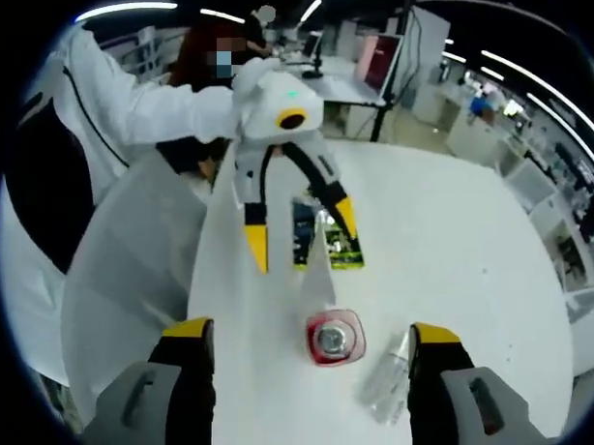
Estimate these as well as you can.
How far does the camera sit from the point at 401,270? Measure in centimeters. No need to be exact. Answer: 32cm
I wonder if the jar at 333,339 is further away from the camera than the tube at 316,269. Return a boolean. Answer: false
Which would the camera see as farther away: the point at 149,244 or the point at 238,167? Answer: the point at 149,244
Tell me the distance from the camera to the point at 216,314. Measure in centimeters. No need to be exact. Answer: 27cm
How much extra depth does the point at 478,217 have over the point at 184,296? Measure in centimeters. No need to be exact. Answer: 10cm
What's the distance from my viewpoint to the point at 255,150? Measure in centimeters. No need to be exact. Answer: 20cm
How far is the jar at 333,339 to the tube at 316,269? Measure in centimeters. No need to be exact. Answer: 5cm
Estimate how far the point at 238,167 lies from the point at 184,296 in the physical scene. Measure in centimeters. No need to be exact. Answer: 27cm
